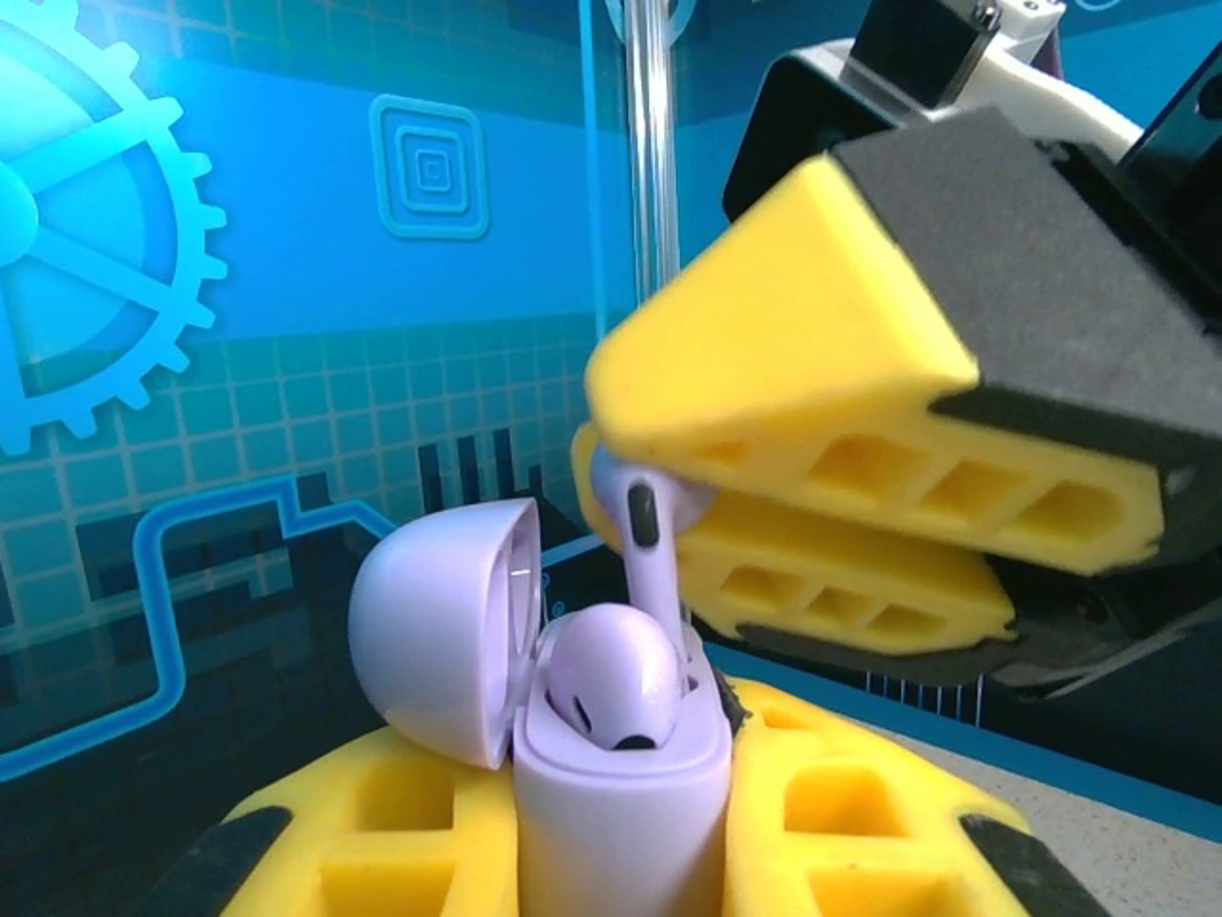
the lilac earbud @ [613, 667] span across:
1.2 cm
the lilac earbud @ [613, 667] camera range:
6.4 cm
